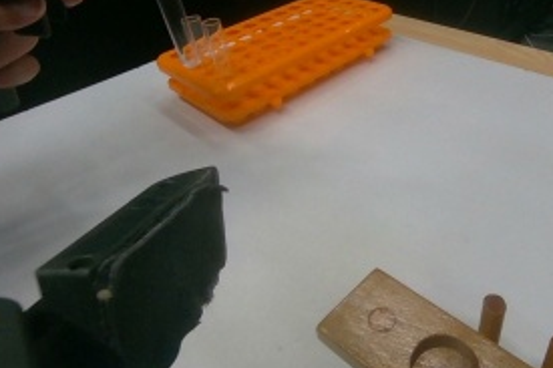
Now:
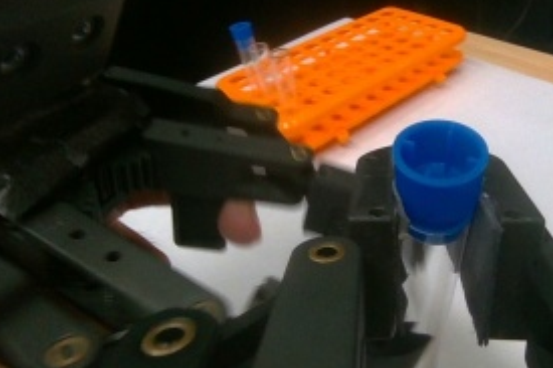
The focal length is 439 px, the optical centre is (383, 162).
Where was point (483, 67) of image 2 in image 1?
[412, 44]
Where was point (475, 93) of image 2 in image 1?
[401, 65]
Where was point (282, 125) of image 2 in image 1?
[218, 90]
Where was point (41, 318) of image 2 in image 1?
on the gripper
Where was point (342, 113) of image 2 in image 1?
[276, 82]
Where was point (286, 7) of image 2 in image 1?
[238, 3]
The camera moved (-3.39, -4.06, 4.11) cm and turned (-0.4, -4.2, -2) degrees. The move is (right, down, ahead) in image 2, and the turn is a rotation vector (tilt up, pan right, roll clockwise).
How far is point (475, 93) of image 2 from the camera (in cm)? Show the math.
In image 1: (401, 65)
Lens distortion: small
With the camera's turn undone = (401, 65) rotated by (0.4, 4.2, 2) degrees = (437, 62)
Shift in x = 437 - 475 = -38 px
Pixels from centre = 437 - 383 = 54 px
Depth = (focal length * move right - pixels from centre * move ahead) / shift = (439 * (-3.39) - 54 * 4.11) / (-38) = (-1488.21 - 221.94) / (-38) = -1710.15 / (-38) = 45.0 cm
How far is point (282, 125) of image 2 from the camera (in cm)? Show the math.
In image 1: (218, 90)
Lens distortion: small
With the camera's turn undone = (218, 90) rotated by (0.4, 4.2, 2) degrees = (256, 84)
Shift in y = 84 - 125 = -41 px
Pixels from centre = 84 - 162 = -78 px
Depth = (focal length * move down - pixels from centre * move ahead) / shift = (439 * (-4.06) - (-78) * 4.11) / (-41) = (-1782.34 - (-320.58)) / (-41) = -1461.76 / (-41) = 35.7 cm
